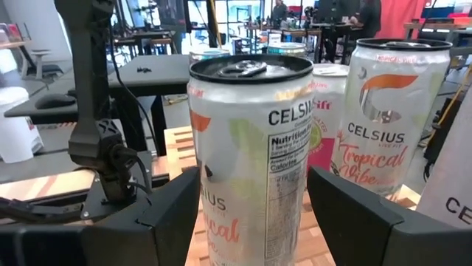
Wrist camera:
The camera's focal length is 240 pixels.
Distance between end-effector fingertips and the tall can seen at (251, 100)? 3.9 centimeters.
